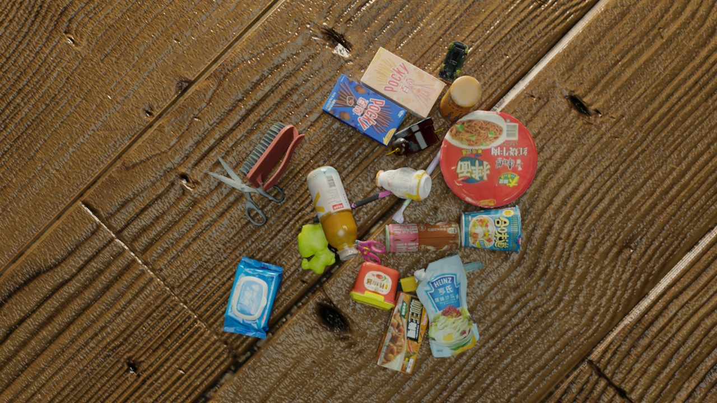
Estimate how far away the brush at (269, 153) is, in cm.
104.0
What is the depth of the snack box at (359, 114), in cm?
106.3
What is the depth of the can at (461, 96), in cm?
100.2
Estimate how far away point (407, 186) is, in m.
0.999
